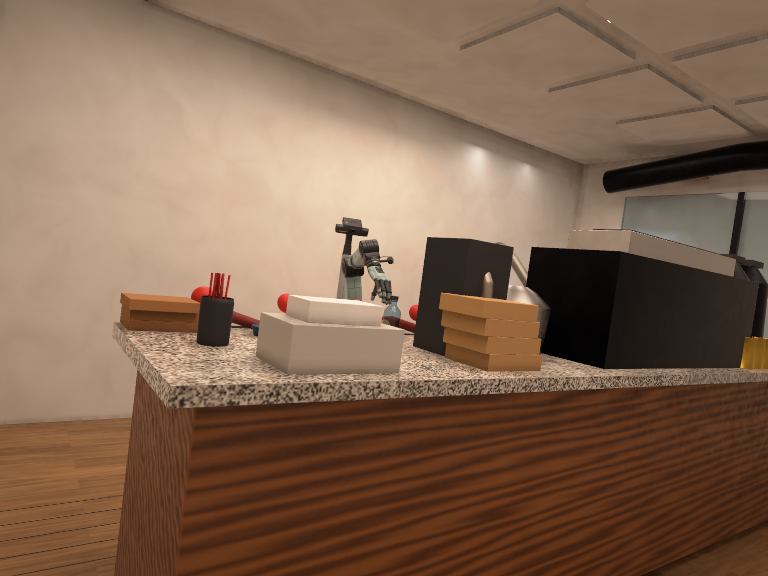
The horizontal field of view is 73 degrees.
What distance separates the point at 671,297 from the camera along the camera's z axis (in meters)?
2.445

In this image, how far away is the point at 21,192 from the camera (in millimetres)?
3372

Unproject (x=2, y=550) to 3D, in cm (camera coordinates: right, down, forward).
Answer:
(-156.7, 107.8, 213.9)

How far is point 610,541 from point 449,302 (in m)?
1.394

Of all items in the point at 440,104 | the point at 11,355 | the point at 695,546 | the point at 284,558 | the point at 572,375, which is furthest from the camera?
the point at 440,104

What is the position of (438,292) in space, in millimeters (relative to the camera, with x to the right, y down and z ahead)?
(212, 18, 2027)

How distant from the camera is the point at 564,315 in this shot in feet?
7.766

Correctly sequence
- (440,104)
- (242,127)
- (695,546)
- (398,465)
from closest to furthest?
(398,465) < (695,546) < (242,127) < (440,104)

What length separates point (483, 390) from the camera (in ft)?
5.336

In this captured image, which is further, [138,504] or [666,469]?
[666,469]

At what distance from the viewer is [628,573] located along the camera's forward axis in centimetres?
242.6

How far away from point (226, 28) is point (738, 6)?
3327 millimetres

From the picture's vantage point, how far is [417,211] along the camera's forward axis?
521.0 centimetres

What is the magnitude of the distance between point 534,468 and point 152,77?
3.594 meters

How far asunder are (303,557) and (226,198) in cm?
323.8

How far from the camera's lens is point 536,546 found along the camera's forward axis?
2.000 meters

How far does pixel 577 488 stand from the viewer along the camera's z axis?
6.944 feet

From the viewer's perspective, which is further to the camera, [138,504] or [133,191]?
[133,191]

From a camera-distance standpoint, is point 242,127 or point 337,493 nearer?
point 337,493

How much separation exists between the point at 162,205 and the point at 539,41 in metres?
2.885

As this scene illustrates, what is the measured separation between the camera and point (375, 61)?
4.207 m

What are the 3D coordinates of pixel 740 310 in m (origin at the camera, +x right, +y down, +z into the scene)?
(1.980, 0.125, 2.891)

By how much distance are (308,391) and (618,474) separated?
1.677 metres
